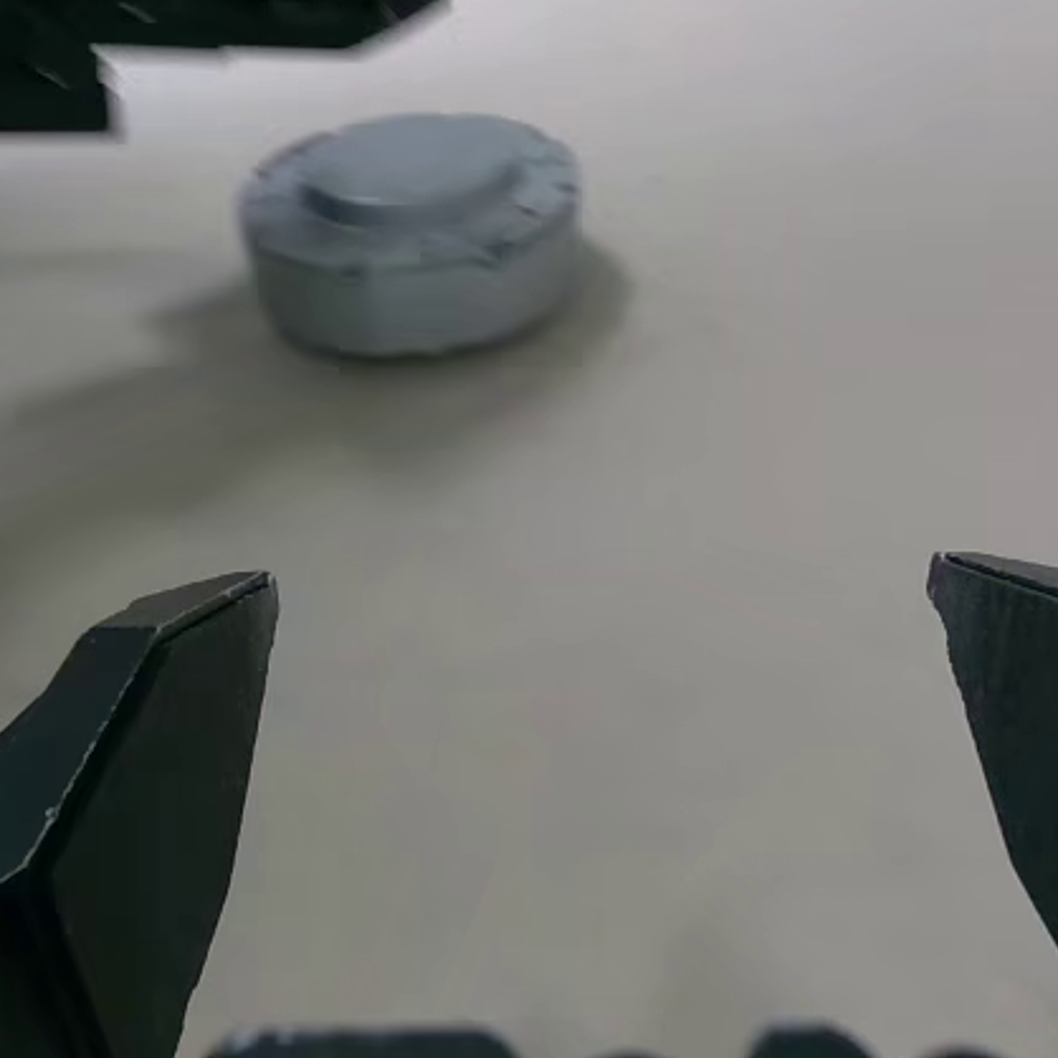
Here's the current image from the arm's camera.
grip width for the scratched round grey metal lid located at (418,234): 8.4cm
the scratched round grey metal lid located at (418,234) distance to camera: 24.2cm
